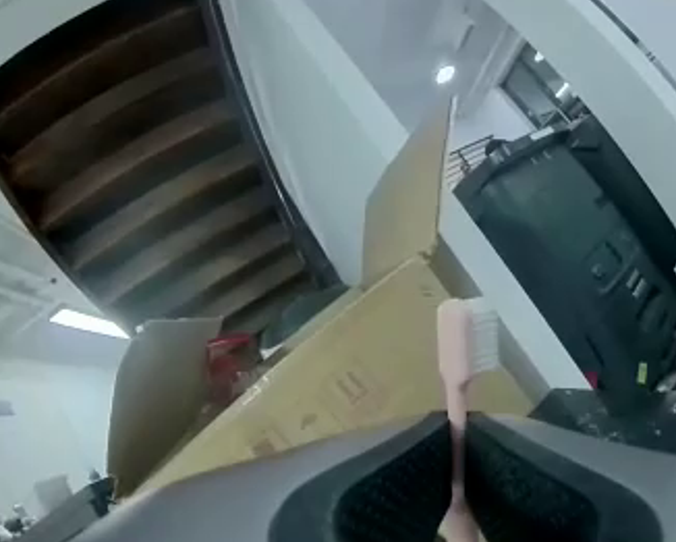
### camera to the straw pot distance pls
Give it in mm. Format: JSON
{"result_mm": null}

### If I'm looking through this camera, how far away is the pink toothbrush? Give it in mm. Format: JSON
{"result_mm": 104}

